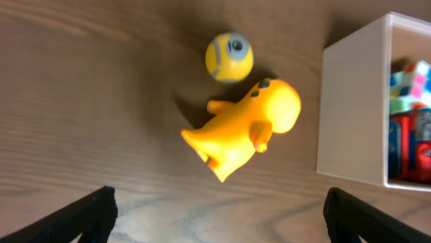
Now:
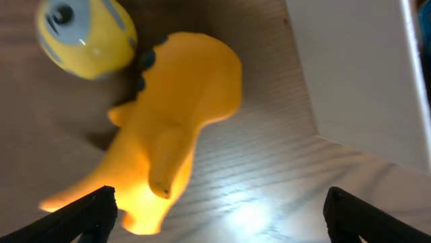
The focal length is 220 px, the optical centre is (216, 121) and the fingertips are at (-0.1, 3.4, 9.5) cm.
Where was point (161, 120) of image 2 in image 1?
[262, 116]
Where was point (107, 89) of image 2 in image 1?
[213, 89]
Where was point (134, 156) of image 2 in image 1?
[241, 128]
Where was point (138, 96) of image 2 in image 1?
[249, 99]
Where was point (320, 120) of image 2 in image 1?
[320, 161]
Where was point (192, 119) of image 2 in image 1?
[275, 124]
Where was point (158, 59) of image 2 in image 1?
[270, 85]
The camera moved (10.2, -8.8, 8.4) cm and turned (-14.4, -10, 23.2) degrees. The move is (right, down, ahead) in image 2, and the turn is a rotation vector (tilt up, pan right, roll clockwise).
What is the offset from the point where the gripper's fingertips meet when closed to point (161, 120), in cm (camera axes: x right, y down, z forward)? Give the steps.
In image 1: (262, 116)
Lens distortion: small
Without the rotation = (262, 116) rotated by (14.4, 10, -23.2) degrees = (288, 30)
Disparity in x = 288 - 161 = 127 px
Pixels from centre = 288 - 216 = 72 px
Depth = (focal length * move right - pixels from centre * move ahead) / disparity = (220 * 10.2 - 72 * 8.4) / 127 = (2244 - 604.8) / 127 = 1639.2 / 127 = 12.9 cm
Right of the camera = (x - centre x) * depth / focal length = (161 - 216) * 12.9 / 220 = -3.2 cm
Down from the camera = (y - centre y) * depth / focal length = (120 - 121) * 12.9 / 220 = -0.1 cm
From the fingertips = (right, down, depth) - fingertips = (-3.2, -0.1, 12.9) - (-0.1, 3.4, 9.5) = (-3.1, -3.5, 3.4) cm
If I closed now, would that point be between the fingertips? no
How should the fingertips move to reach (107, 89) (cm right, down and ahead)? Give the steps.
In image 1: (213, 89)
Lens distortion: small
Without the rotation = (213, 89) rotated by (14.4, 10, -23.2) degrees = (227, 26)
Disparity in x = 227 - 107 = 120 px
Pixels from centre = 227 - 216 = 11 px
Depth = (focal length * move right - pixels from centre * move ahead) / disparity = (220 * 10.2 - 11 * 8.4) / 120 = (2244 - 92.4) / 120 = 2151.6 / 120 = 17.9 cm
Right of the camera ≈ -9.0 cm
Down from the camera ≈ -2.7 cm
From the fingertips = (right, down, depth) - fingertips = (-9.0, -2.7, 17.9) - (-0.1, 3.4, 9.5) = (-8.9, -6.1, 8.4) cm
If I closed now, would that point be between the fingertips? no
